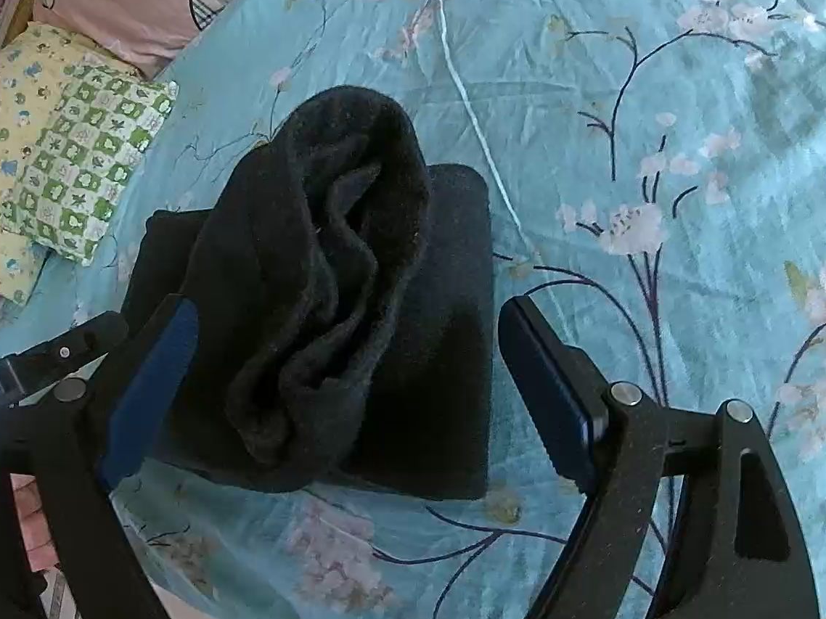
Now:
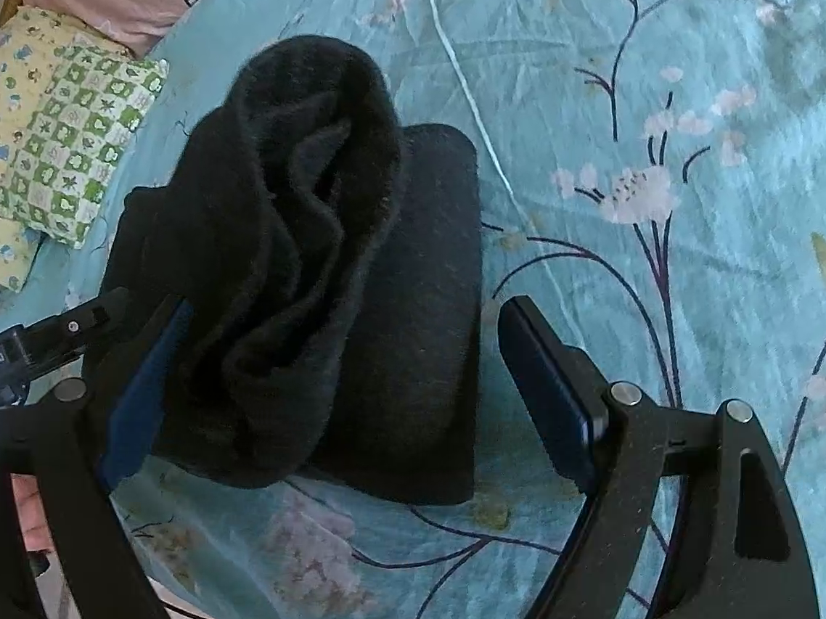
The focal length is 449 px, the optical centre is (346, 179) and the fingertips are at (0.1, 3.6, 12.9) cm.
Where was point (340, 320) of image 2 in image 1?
[379, 340]
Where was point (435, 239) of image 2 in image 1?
[453, 271]
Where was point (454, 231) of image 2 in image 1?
[470, 262]
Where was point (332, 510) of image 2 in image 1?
[351, 514]
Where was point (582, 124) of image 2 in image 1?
[584, 164]
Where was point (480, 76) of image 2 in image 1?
[490, 116]
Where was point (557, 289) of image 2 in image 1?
[559, 311]
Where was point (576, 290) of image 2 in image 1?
[577, 313]
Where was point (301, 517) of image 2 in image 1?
[320, 522]
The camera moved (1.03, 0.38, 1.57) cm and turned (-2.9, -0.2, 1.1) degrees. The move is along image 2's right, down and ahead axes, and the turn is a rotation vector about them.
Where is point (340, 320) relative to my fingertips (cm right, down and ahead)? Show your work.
In image 1: (379, 340)
Lens distortion: small
Corrected for the turn = (379, 340) rotated by (2.9, 0.2, -1.1) degrees = (383, 314)
Parallax in x = 383 - 340 = 43 px
Pixels from centre = 383 - 346 = 37 px
Depth = (focal length * move right - pixels from centre * move ahead) / parallax = (449 * 1.03 - 37 * 1.57) / 43 = (462.47 - 58.09) / 43 = 404.38 / 43 = 9.4 cm
Right of the camera = (x - centre x) * depth / focal length = (340 - 346) * 9.4 / 449 = -0.1 cm
Down from the camera = (y - centre y) * depth / focal length = (320 - 179) * 9.4 / 449 = 3.0 cm
From the fingertips = (right, down, depth) - fingertips = (-0.1, 3.0, 9.4) - (0.1, 3.6, 12.9) = (-0.2, -0.6, -3.5) cm
Is that point where the fingertips would close? maybe
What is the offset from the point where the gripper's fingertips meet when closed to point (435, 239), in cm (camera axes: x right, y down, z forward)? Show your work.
In image 1: (453, 271)
Lens distortion: too large to triangulate
Depth by eye ~ 12.5 cm
Right of the camera = (x - centre x) * depth / focal length = (435 - 346) * 12.5 / 449 = 2.5 cm
Down from the camera = (y - centre y) * depth / focal length = (239 - 179) * 12.5 / 449 = 1.7 cm
From the fingertips = (right, down, depth) - fingertips = (2.5, 1.7, 12.5) - (0.1, 3.6, 12.9) = (2.4, -1.9, -0.4) cm
Is that point where the fingertips would close? no
